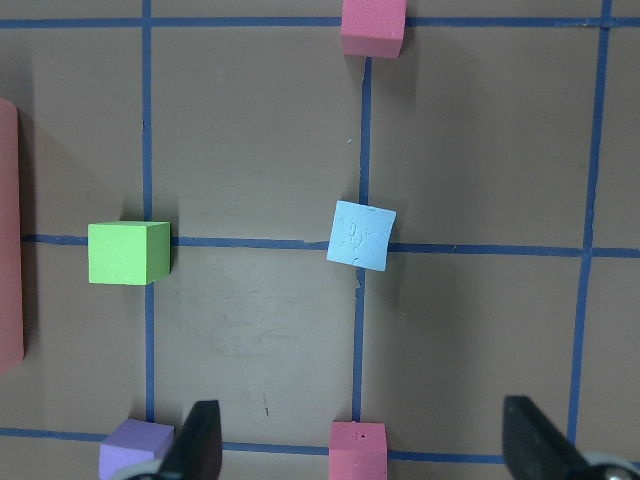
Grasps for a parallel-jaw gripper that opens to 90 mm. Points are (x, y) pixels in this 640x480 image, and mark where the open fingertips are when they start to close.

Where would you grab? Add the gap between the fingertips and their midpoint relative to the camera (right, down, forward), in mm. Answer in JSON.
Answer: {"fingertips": [[323, 226], [396, 241]], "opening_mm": 77, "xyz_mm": [38, -8, 476]}

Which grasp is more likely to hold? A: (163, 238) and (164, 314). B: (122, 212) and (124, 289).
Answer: B

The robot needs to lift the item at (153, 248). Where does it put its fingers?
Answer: [[110, 213], [140, 289]]

